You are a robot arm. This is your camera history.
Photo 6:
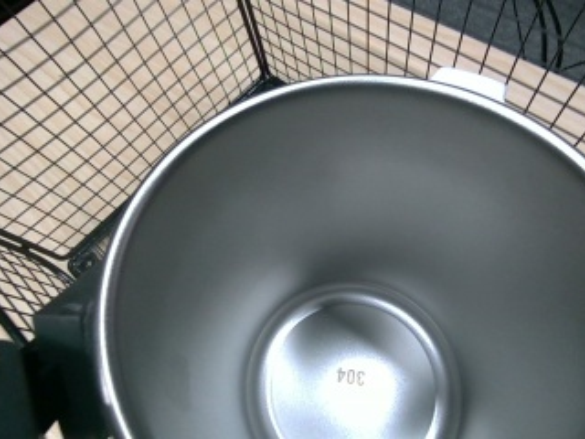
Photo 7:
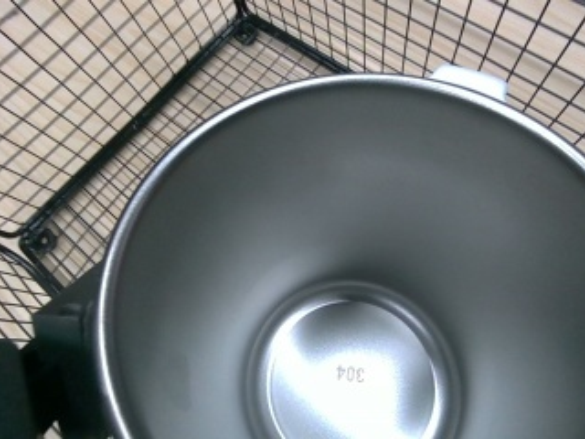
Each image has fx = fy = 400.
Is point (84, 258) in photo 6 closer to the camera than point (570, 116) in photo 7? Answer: Nope
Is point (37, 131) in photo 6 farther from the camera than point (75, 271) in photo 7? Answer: Yep
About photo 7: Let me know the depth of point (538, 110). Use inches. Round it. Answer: 9 inches
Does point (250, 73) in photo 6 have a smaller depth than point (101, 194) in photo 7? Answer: Nope
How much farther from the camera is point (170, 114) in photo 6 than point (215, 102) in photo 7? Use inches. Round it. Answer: 3 inches
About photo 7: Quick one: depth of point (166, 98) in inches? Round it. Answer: 10 inches
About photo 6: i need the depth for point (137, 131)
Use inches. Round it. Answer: 13 inches
